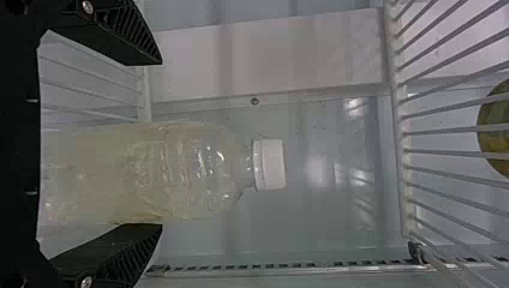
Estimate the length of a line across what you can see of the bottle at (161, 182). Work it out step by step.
Actual size ≈ 5.5 cm
Endpoints: (158, 124), (163, 219)
Apparent size = √((163 − 158)² + (219 − 124)²) = 95 px
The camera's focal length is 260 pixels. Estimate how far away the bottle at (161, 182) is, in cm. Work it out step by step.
Depth = focal length × actual size ÷ apparent size = 260 × 5.5 ÷ 95 = 15.1 cm
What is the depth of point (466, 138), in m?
0.28
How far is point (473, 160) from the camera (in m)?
0.28
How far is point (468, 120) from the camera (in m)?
0.28
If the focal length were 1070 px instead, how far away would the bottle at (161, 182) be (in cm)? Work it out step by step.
Depth = focal length × actual size ÷ apparent size = 1070 × 5.5 ÷ 95 = 61.9 cm
